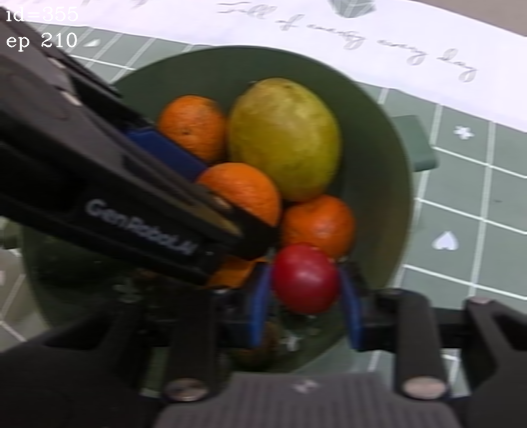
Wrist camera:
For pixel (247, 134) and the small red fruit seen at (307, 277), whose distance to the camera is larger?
Pixel (247, 134) is further.
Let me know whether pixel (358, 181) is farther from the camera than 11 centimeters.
yes
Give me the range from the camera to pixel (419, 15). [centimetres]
About 36.6 centimeters.
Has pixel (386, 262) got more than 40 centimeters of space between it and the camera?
no
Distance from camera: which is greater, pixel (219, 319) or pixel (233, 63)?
The more distant is pixel (233, 63).
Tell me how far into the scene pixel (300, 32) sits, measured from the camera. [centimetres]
36.4 centimeters or so.
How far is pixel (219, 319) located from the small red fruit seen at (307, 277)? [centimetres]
About 4.8 centimeters apart.
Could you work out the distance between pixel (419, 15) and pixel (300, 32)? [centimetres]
It's about 13.0 centimeters.
